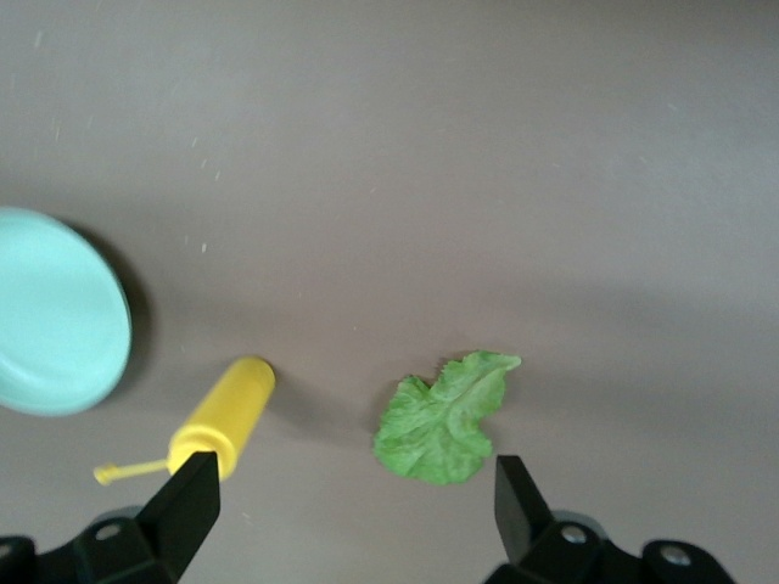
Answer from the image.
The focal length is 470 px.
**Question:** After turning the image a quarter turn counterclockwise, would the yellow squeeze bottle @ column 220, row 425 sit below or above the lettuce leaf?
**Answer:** Below

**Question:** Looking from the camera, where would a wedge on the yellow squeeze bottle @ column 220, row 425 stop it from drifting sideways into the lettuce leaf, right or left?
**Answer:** Right

